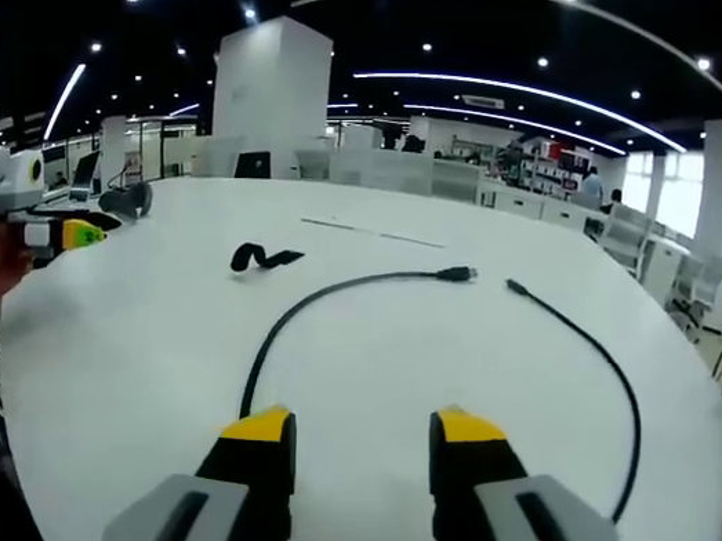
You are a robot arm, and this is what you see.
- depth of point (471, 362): 211 mm
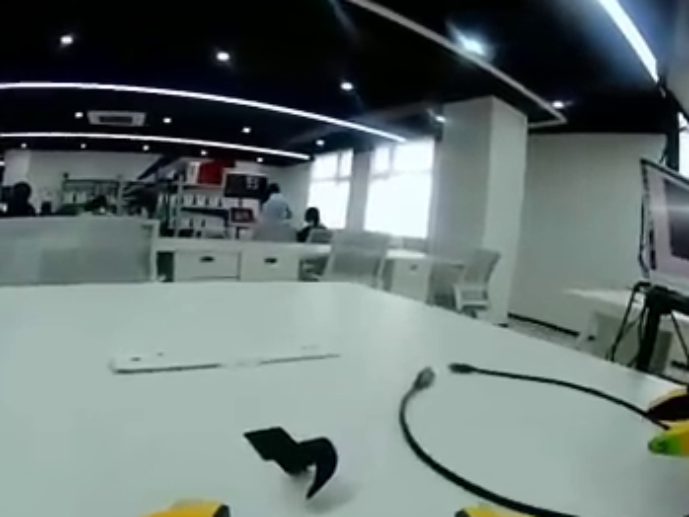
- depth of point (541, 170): 5225 mm
